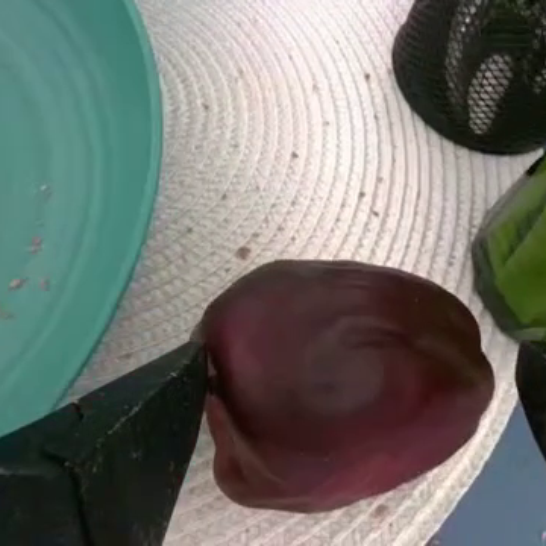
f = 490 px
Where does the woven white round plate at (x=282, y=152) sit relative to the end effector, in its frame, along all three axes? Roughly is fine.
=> 0.02 meters left; 0.03 meters up; 0.09 meters forward.
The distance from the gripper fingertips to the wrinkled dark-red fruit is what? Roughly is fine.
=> 0.01 meters.
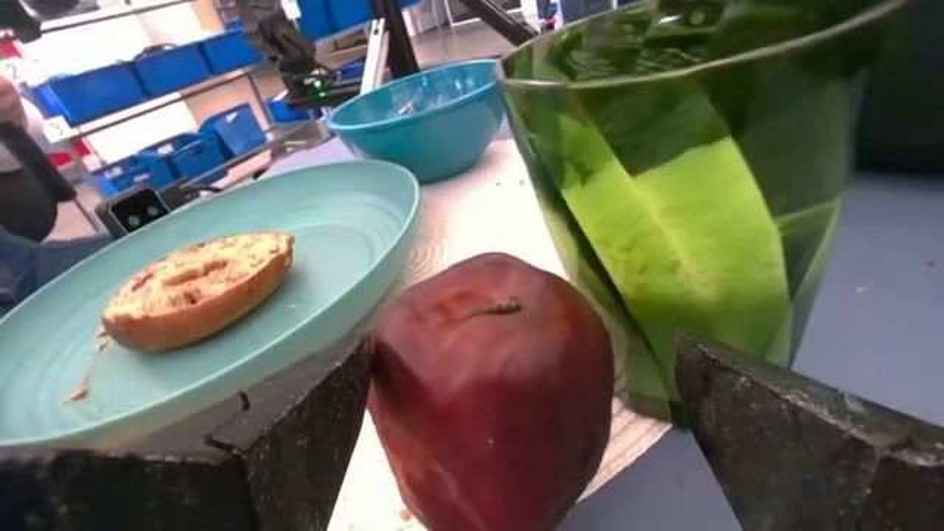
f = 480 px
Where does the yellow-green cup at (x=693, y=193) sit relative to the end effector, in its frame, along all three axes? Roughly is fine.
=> 0.04 meters right; 0.04 meters up; 0.00 meters forward.
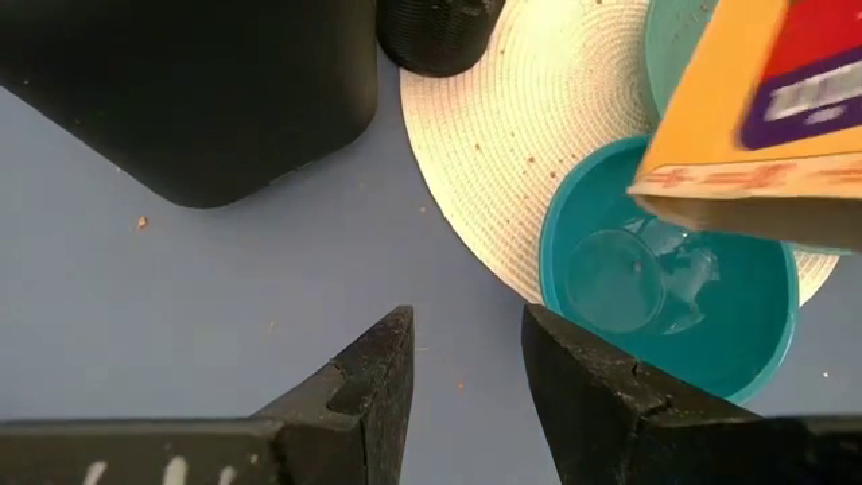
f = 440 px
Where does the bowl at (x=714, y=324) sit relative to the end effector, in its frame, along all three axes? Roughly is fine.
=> 0.16 meters right; 0.08 meters down; 0.14 meters forward.
